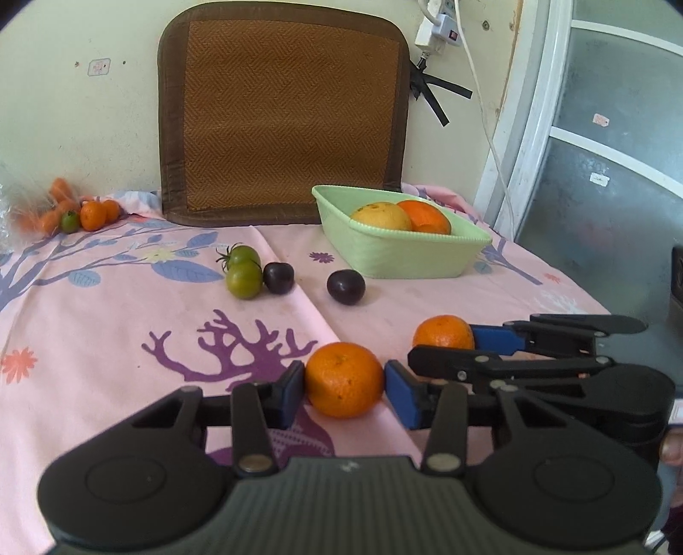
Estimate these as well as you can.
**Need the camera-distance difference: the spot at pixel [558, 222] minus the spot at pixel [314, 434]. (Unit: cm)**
38.5 centimetres

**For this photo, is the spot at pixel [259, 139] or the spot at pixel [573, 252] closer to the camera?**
the spot at pixel [259, 139]

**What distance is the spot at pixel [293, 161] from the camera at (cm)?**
44.7 centimetres

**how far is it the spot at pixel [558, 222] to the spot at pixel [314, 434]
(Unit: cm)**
62.2 centimetres

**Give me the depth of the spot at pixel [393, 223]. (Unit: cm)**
28.0 centimetres

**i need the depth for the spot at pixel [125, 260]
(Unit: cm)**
24.5 centimetres

